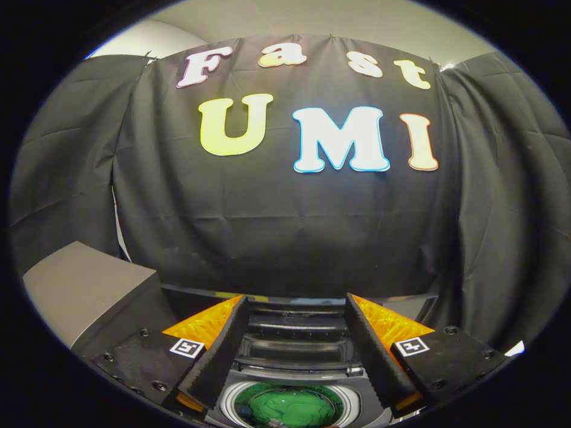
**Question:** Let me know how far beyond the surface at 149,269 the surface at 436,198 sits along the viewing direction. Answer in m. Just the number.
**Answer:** 0.403

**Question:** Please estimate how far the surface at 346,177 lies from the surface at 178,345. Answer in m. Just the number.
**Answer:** 0.740

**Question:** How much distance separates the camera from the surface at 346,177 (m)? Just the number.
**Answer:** 0.709

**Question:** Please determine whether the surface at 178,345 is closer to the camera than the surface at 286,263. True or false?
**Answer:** True.

